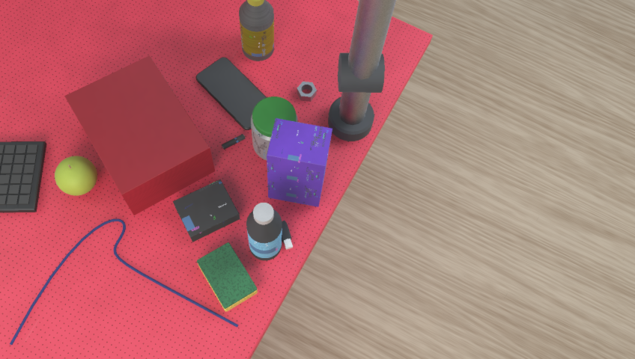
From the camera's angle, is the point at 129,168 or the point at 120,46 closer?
the point at 129,168

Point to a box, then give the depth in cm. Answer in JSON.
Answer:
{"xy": [141, 134], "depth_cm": 102.1}

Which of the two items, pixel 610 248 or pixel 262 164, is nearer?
pixel 262 164

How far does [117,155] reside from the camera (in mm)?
1003

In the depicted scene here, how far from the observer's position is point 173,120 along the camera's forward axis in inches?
40.71

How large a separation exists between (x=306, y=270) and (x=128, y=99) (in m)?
0.865

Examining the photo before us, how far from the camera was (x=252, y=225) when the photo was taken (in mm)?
932

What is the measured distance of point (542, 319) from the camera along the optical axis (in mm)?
1742

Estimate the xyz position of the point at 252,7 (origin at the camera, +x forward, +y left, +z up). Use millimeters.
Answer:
(1086, 113, 300)

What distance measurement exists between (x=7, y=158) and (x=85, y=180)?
0.162m

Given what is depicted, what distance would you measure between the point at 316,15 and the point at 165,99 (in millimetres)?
383

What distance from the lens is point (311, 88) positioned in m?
1.173

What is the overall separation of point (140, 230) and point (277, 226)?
0.864 ft

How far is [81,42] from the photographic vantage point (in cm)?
119.7

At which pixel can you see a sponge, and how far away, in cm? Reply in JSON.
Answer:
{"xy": [227, 277], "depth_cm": 99.8}

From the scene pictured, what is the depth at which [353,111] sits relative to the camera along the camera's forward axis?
1075 mm

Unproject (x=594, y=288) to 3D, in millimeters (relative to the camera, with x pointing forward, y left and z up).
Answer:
(1788, -796, -313)

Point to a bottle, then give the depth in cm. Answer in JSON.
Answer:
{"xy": [264, 232], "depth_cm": 93.1}

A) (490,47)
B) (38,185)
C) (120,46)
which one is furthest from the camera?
(490,47)

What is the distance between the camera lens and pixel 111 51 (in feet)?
3.911
